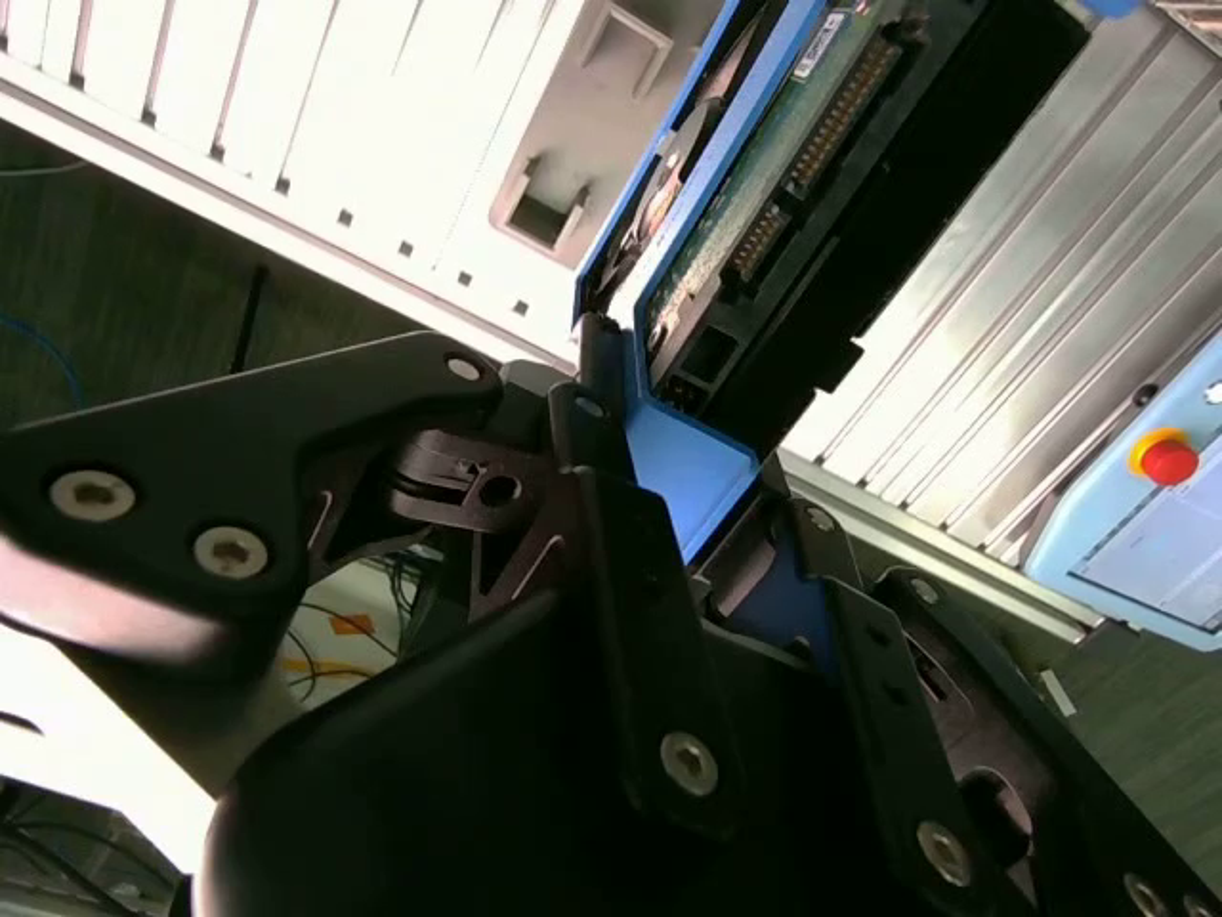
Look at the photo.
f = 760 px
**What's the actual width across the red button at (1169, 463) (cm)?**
About 2.9 centimeters.

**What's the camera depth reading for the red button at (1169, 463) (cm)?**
About 47.2 centimeters.

